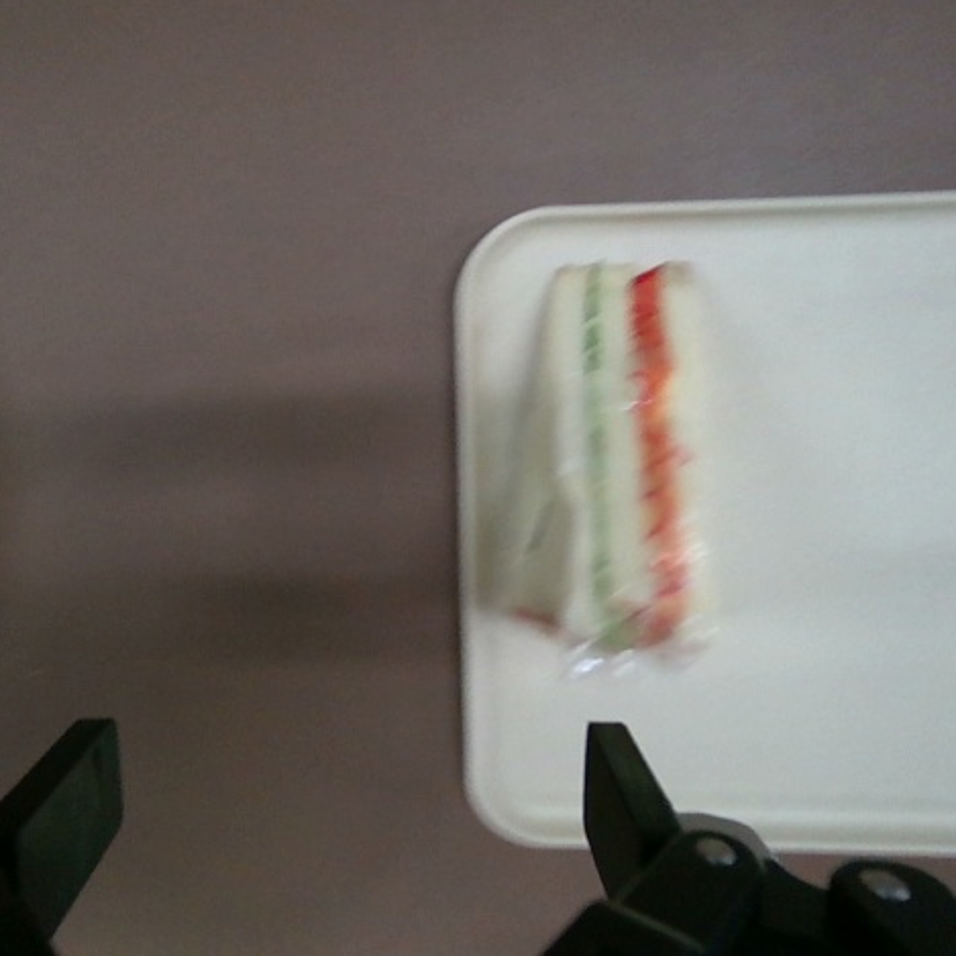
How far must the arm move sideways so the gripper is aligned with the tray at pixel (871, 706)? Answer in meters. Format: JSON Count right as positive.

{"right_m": 0.204}

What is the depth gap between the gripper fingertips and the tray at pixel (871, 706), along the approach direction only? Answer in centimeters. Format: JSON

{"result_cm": 15.6}

